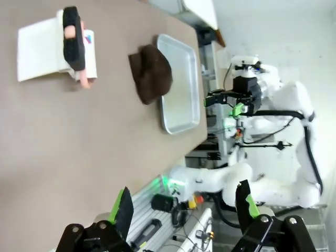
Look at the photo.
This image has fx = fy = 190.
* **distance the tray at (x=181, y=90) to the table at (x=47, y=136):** 22.2 in.
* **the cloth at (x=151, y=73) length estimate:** 6.6 in.
